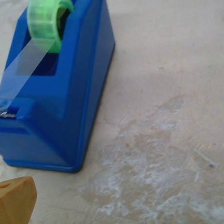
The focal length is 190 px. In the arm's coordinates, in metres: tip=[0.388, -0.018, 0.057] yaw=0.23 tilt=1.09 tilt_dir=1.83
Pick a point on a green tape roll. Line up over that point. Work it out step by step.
Green tape roll: at (49, 17)
Spot straight below the gripper: (137, 205)
Offset right in the image ≈ -0.053 m
Offset up in the image ≈ 0.102 m
Image right, in the arm's axes = (cos(yaw), sin(yaw)) = (cos(0.23), sin(0.23)) = (0.974, 0.228)
Image up, in the arm's axes = (-sin(yaw), cos(yaw)) = (-0.228, 0.974)
Move = offset right * image right + offset up * image up = -0.053 * (0.974, 0.228) + 0.102 * (-0.228, 0.974) = (-0.075, 0.087) m
New position = tip + move = (0.388, -0.018) + (-0.075, 0.087) = (0.313, 0.069) m
Distance to move = sqrt((-0.075)^2 + 0.087^2) = 0.115 m
Lined up before moving (within 0.02 m)? 0.115 >= 0.02, so no
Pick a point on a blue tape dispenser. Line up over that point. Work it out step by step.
Blue tape dispenser: at (54, 94)
Spot straight below the gripper: (137, 205)
Offset right in the image ≈ -0.050 m
Offset up in the image ≈ 0.056 m
Image right, in the arm's axes = (cos(yaw), sin(yaw)) = (cos(0.23), sin(0.23)) = (0.974, 0.228)
Image up, in the arm's axes = (-sin(yaw), cos(yaw)) = (-0.228, 0.974)
Move = offset right * image right + offset up * image up = -0.050 * (0.974, 0.228) + 0.056 * (-0.228, 0.974) = (-0.061, 0.043) m
New position = tip + move = (0.388, -0.018) + (-0.061, 0.043) = (0.327, 0.025) m
Distance to move = sqrt((-0.061)^2 + 0.043^2) = 0.075 m
Lined up before moving (within 0.02 m)? 0.075 >= 0.02, so no
